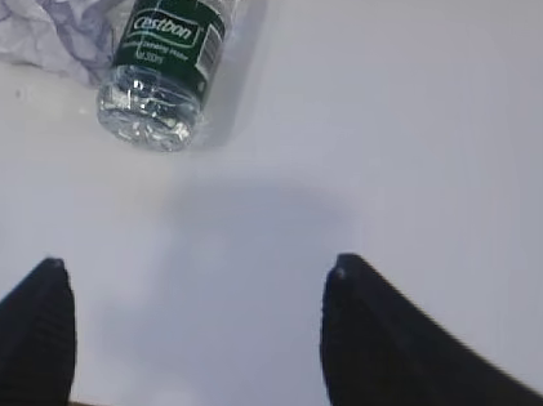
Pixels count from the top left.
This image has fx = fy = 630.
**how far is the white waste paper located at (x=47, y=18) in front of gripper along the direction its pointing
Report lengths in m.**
0.270 m

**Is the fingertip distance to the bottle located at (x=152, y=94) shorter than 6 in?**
no

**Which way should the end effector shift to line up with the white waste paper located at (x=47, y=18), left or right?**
left

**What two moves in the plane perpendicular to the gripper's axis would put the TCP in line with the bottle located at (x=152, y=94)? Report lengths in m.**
left: 0.018 m, then down: 0.050 m

